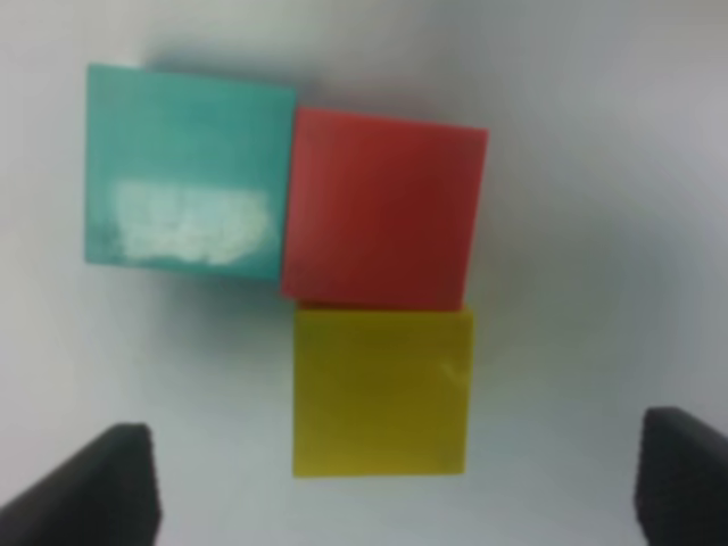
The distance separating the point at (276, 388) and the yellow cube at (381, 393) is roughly 4.7 cm.
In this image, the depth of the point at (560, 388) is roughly 20.0 cm.
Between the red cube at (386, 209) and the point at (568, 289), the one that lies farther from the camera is the point at (568, 289).
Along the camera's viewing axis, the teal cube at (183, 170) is 14.3 cm out.
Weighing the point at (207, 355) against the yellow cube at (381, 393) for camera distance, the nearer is the yellow cube at (381, 393).
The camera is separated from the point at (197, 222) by 14.5 cm.
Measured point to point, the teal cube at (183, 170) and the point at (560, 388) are 12.2 cm apart.
